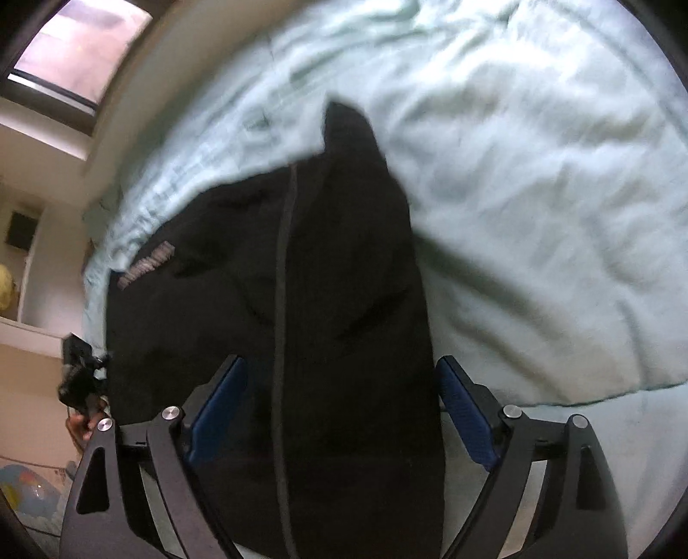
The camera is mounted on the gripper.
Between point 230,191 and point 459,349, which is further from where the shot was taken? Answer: Point 230,191.
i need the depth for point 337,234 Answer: 14.4 cm.
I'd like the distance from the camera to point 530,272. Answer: 11.7 cm.
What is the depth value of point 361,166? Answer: 16.5 cm.
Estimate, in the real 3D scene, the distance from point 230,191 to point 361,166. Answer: 10.8 cm.
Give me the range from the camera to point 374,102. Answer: 19.1 cm.
